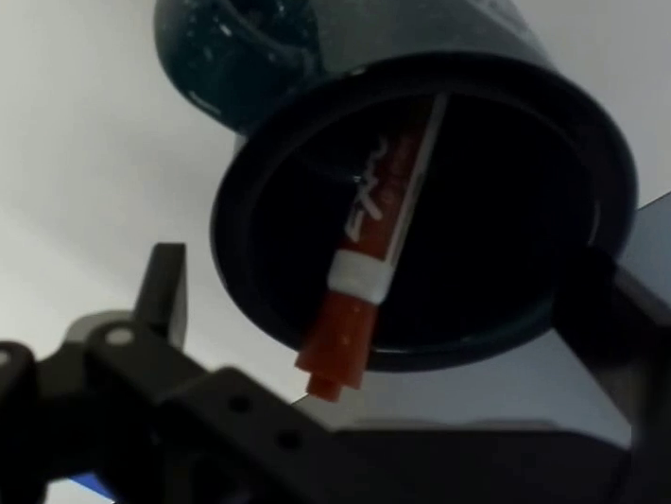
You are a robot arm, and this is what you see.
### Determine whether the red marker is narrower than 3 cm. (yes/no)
Yes

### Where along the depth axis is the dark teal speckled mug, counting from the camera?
17.4 cm

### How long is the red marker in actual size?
8.0 cm

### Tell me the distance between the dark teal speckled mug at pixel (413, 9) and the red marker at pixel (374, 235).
6.2 cm

